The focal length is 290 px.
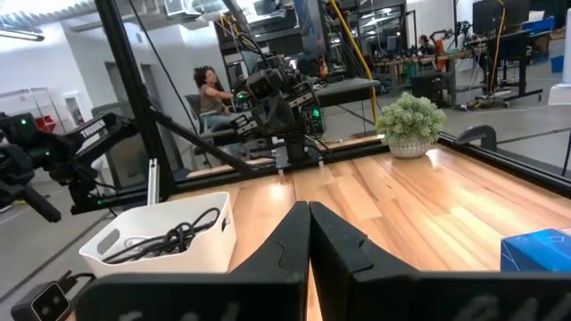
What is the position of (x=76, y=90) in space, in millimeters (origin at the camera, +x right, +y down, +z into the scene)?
(-3017, -1047, 4171)

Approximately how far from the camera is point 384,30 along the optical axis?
473.9 centimetres

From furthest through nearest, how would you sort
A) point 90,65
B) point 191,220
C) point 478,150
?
point 90,65 → point 478,150 → point 191,220

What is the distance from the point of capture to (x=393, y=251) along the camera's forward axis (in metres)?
0.384

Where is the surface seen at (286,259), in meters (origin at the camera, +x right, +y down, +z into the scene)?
(0.001, 0.021, 0.063)

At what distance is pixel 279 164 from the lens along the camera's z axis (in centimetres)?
76.5

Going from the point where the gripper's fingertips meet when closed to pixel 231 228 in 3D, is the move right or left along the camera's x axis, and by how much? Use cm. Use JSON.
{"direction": "left", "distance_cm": 9.6}

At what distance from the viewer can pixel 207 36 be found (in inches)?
177.52

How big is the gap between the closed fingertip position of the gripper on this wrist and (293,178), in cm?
60.9

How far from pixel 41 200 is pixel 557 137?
385.6 centimetres

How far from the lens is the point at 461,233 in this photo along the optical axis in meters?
0.392

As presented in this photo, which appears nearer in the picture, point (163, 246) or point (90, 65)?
point (163, 246)

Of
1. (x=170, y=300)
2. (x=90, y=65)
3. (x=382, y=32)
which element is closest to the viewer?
(x=170, y=300)

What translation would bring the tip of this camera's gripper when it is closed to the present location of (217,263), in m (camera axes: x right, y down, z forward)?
(-0.106, 0.127, 0.305)

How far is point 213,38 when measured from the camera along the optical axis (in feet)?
14.835

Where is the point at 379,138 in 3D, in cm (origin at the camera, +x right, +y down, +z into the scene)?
(27.5, -6.8, 82.8)

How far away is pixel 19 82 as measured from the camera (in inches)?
156.81

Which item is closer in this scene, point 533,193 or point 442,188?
point 533,193

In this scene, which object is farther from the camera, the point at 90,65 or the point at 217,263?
the point at 90,65

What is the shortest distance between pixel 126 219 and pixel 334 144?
58.7cm

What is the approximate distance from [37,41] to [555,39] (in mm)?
7452

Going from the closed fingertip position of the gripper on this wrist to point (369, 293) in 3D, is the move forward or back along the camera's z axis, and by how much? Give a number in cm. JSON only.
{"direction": "back", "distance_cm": 5.8}

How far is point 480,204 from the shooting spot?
448 millimetres

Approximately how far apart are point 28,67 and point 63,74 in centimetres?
41.4

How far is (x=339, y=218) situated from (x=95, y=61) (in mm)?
5343

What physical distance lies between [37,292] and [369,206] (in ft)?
1.616

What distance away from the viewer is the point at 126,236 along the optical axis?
48.4 cm
